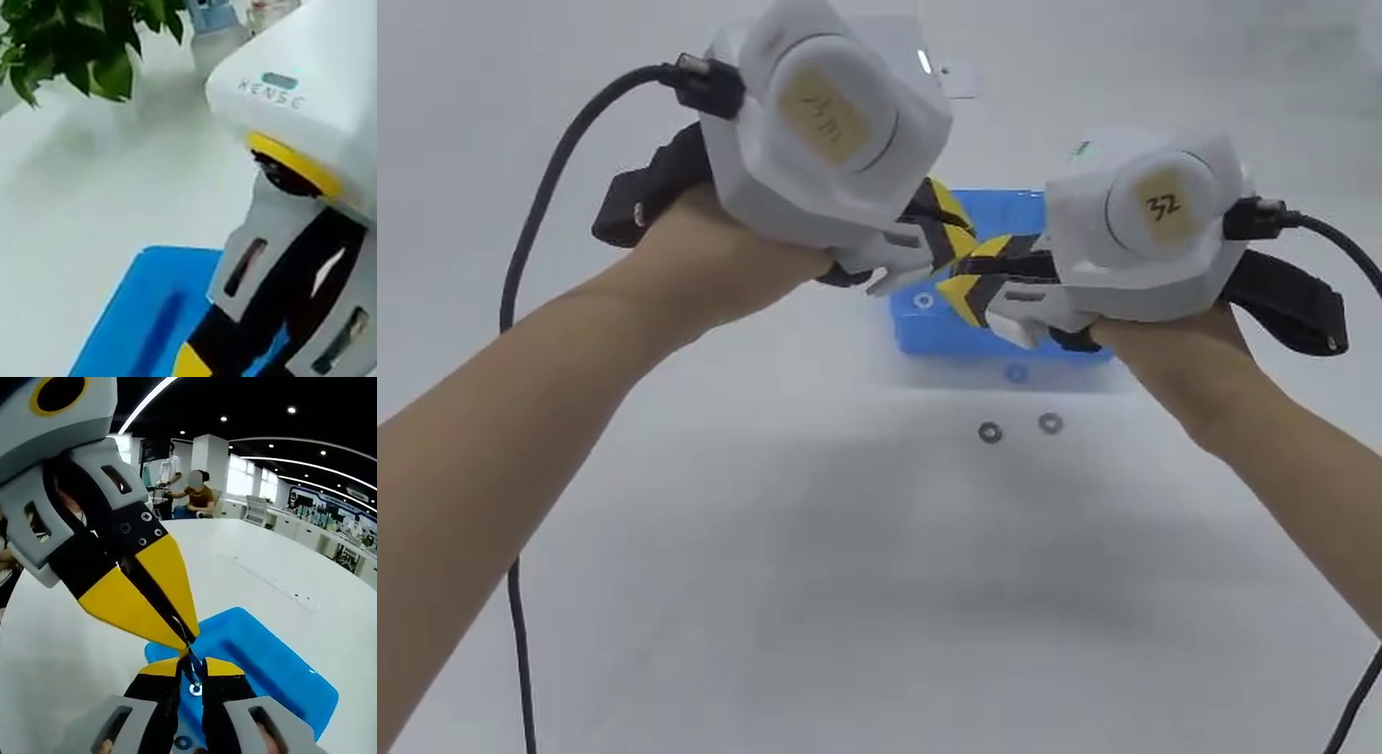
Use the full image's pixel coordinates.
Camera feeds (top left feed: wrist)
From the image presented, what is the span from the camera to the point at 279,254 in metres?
0.14

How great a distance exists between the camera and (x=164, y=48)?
3.168 feet

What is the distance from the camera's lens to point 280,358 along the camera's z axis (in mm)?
126

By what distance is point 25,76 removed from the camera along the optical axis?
516 millimetres

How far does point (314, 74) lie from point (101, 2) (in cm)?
46.5

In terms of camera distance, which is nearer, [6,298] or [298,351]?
[298,351]

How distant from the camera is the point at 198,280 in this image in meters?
0.28

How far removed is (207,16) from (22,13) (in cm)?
30.0

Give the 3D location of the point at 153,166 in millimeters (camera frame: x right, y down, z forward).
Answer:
(-45, -29, 487)

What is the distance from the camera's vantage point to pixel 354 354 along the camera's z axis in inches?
4.18

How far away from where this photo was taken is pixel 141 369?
0.25 metres

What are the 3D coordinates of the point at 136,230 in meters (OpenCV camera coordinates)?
(-0.056, 0.045, 0.395)

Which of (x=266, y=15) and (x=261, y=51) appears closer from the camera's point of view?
(x=261, y=51)

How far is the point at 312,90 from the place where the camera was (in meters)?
0.07

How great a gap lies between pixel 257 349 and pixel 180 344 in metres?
0.13

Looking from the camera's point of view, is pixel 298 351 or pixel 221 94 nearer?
pixel 221 94

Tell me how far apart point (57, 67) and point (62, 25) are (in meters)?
0.06
